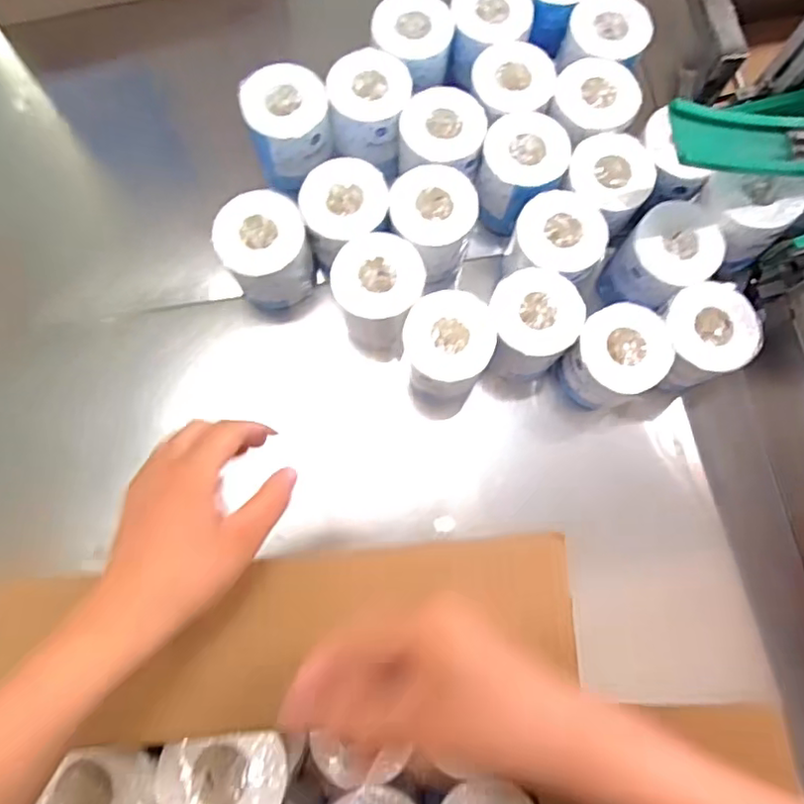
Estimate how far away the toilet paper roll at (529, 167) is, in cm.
73.5
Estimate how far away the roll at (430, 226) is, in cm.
72.3
